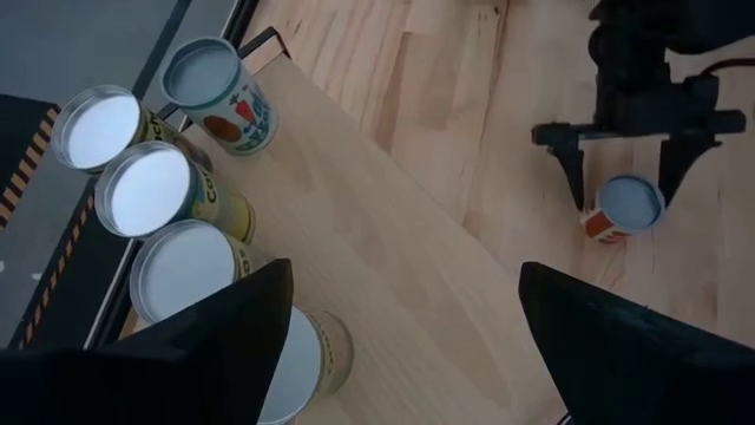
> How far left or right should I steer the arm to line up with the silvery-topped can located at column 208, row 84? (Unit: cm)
14.2 cm to the left
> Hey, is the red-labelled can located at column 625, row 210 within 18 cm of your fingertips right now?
no
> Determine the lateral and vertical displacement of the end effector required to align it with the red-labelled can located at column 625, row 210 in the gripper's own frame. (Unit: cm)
24.6 cm to the right; 7.5 cm down
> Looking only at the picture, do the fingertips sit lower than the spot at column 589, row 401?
no
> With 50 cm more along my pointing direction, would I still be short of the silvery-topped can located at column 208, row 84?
no
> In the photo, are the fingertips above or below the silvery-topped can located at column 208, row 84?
below
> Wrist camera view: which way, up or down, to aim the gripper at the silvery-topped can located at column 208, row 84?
up
